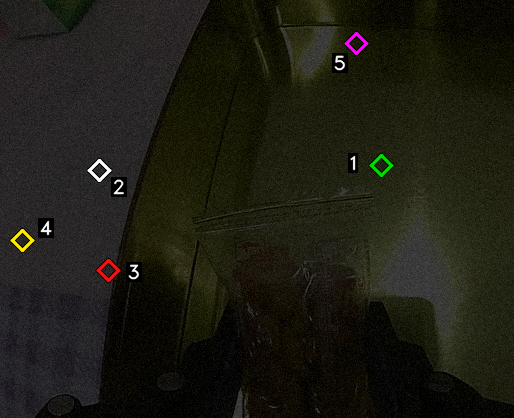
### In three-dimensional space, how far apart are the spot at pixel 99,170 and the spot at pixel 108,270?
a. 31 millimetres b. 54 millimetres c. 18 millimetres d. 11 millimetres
b.

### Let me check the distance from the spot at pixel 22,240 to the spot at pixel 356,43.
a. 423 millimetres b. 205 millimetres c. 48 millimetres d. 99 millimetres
b.

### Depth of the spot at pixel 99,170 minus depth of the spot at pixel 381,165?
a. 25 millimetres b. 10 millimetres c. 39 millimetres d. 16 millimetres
c.

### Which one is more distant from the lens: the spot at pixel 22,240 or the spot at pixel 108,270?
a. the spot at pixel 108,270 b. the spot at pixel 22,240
b.

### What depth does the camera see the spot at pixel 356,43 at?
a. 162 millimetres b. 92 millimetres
a.

